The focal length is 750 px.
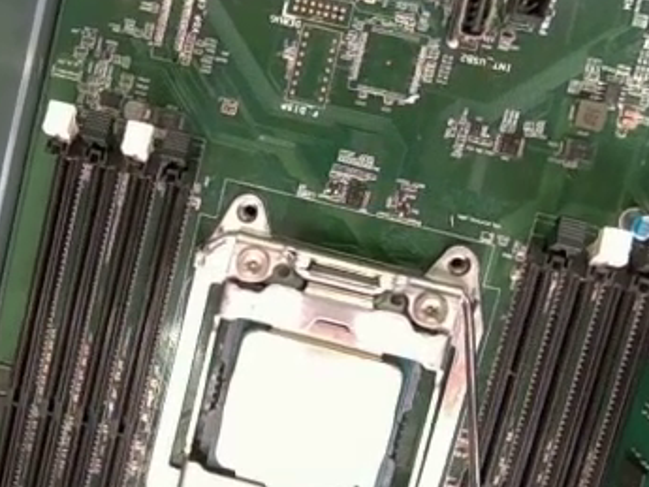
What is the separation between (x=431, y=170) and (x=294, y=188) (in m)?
0.035

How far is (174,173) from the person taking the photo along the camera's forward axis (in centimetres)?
18.1

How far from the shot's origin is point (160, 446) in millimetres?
203

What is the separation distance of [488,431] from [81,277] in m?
0.113

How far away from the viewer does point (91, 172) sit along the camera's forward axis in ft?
0.626

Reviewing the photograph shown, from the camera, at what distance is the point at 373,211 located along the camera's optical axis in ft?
0.642

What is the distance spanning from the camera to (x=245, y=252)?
0.191 meters

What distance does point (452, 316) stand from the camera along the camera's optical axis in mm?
194

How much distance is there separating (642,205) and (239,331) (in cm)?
10.6

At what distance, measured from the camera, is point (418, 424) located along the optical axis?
20.1 cm

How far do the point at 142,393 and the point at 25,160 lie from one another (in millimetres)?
71

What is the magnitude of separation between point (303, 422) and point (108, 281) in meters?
0.063

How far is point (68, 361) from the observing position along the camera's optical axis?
7.77 inches

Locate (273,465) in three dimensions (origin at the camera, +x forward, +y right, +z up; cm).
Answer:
(19.6, -1.3, -5.7)

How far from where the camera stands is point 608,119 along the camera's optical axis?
193mm

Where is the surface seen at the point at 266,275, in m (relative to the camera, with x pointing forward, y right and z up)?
(0.192, -0.015, -0.008)

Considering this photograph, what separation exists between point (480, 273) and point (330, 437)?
0.186 feet

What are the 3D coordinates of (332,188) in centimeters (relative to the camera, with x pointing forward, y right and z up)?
(19.5, 0.2, 1.4)
